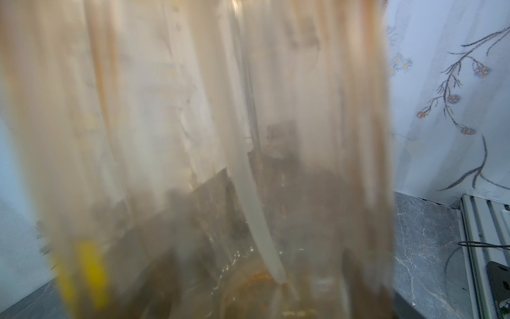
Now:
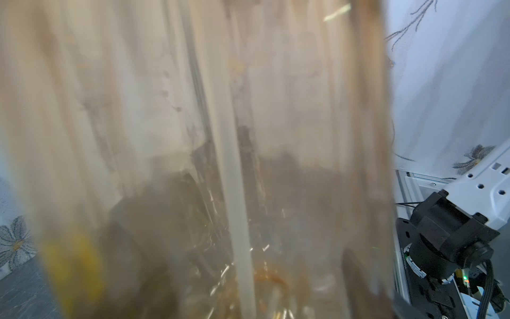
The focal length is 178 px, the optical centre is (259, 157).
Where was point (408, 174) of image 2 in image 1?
[506, 207]
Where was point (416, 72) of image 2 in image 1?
out of view
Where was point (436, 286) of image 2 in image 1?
moved
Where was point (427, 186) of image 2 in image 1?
out of view
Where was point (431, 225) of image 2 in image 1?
moved
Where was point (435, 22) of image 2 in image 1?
out of view
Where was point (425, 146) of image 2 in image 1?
out of view
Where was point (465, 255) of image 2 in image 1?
moved
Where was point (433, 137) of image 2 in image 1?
out of view
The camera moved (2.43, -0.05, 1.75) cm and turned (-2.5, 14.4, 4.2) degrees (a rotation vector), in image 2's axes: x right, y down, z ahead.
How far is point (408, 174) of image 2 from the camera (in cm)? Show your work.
In image 1: (506, 207)
Lens distortion: small
With the camera's turn undone = (506, 207) rotated by (2.5, -14.4, -4.2) degrees = (408, 176)
Shift in y = 176 - 174 = 2 px, too small to triangulate
Depth ≈ 58.0 cm
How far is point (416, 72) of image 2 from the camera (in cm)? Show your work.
In image 1: out of view, so can't triangulate
Depth ≈ 46.5 cm
